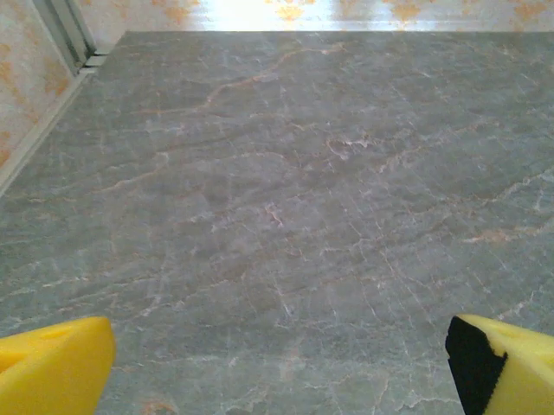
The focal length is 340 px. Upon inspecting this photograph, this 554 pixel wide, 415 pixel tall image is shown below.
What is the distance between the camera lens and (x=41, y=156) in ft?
1.00

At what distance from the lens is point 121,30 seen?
18.02 inches

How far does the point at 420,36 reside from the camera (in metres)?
0.42

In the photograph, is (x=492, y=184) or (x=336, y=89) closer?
(x=492, y=184)

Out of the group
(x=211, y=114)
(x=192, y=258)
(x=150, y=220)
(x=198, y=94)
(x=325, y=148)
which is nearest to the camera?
(x=192, y=258)

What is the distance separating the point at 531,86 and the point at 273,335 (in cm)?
36.0

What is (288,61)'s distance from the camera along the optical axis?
39.1 centimetres

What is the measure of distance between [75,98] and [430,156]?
0.36 meters

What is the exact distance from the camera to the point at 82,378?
0.08 metres

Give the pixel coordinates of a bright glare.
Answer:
(250, 10)

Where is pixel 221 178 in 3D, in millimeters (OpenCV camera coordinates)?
(-42, -24, 279)

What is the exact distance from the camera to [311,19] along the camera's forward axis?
1.409 feet

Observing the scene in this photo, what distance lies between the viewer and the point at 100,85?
14.82 inches

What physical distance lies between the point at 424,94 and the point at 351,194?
0.16 meters

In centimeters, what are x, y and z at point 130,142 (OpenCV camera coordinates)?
(-13.2, -6.1, 31.3)

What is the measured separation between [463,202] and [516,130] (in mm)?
110

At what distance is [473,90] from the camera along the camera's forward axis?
0.34 metres
